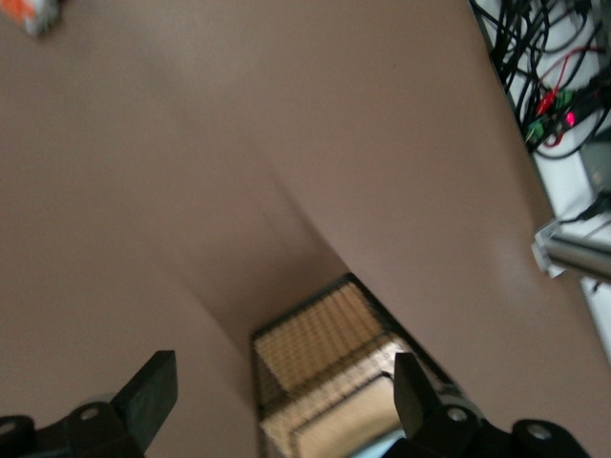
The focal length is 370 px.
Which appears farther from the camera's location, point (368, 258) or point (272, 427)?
point (368, 258)

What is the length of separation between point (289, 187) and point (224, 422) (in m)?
0.333

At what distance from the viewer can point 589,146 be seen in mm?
511

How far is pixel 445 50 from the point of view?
452mm

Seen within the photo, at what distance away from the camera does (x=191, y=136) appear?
0.422 metres

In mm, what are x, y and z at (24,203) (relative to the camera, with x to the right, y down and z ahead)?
(-315, -33, 407)

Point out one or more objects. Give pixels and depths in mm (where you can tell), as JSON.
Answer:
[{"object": "basket", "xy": [319, 339], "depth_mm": 411}, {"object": "plate", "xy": [388, 447]}]

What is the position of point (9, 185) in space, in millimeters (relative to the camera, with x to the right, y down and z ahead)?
(-327, -52, 401)

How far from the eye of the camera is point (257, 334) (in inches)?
18.93

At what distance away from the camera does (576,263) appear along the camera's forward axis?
0.486 meters

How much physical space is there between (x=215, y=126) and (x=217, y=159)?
0.124 ft

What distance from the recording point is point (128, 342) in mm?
459

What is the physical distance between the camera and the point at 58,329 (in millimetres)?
441

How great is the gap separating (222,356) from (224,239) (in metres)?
0.158

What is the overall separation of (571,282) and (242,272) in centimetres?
49.7

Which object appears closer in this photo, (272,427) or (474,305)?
(272,427)

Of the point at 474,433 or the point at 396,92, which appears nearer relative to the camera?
the point at 474,433

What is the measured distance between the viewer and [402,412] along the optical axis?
13.6cm
